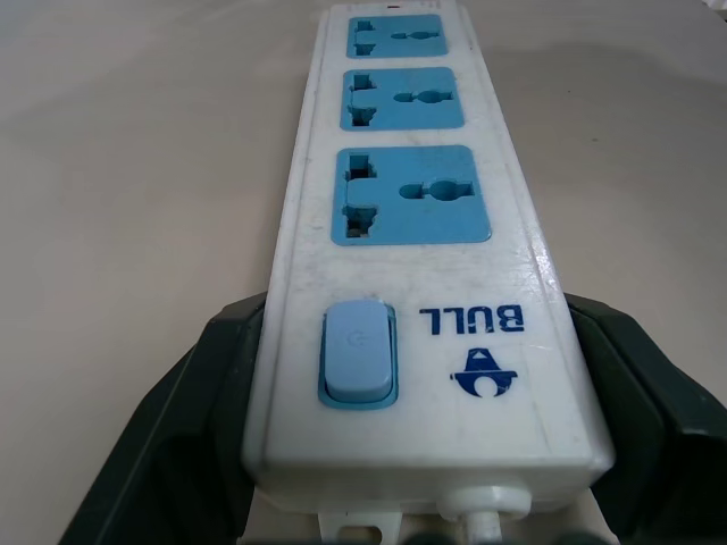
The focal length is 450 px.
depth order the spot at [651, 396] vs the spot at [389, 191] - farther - The spot at [389, 191].
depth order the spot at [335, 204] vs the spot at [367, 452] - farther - The spot at [335, 204].
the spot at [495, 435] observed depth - 6.6 cm.
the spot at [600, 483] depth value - 7.1 cm.
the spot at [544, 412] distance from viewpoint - 6.6 cm.
